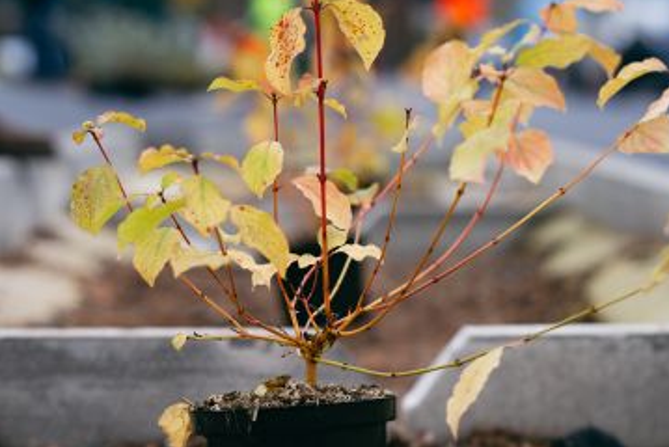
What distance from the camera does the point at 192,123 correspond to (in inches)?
504

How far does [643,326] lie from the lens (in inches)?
161

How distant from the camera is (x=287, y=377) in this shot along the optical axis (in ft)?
9.72

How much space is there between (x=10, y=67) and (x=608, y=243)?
92.2ft

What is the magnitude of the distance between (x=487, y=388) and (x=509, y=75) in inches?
52.0

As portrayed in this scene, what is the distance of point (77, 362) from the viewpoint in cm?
396

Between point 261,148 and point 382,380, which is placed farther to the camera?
point 382,380

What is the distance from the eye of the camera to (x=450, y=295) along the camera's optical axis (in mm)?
6691

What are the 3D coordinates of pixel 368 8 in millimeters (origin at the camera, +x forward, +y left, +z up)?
(2835, -56, 358)

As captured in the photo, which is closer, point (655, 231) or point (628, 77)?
point (628, 77)

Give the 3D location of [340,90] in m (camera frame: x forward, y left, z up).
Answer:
(8.41, -0.03, 0.66)

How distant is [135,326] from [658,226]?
1.98 meters

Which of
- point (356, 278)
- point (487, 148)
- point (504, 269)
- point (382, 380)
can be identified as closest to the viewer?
point (487, 148)

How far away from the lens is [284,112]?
963 centimetres

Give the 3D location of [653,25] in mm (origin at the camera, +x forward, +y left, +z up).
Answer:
(21559, -4019, 2503)

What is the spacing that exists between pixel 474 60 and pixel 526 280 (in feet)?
12.8

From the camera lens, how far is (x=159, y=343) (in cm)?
393

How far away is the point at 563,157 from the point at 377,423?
5.99m

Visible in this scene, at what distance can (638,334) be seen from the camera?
4030mm

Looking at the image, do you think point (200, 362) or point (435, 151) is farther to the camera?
point (435, 151)

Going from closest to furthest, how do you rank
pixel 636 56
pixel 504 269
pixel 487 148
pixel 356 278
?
1. pixel 487 148
2. pixel 356 278
3. pixel 504 269
4. pixel 636 56

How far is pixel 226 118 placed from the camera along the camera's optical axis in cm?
1414

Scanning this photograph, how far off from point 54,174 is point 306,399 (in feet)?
15.2
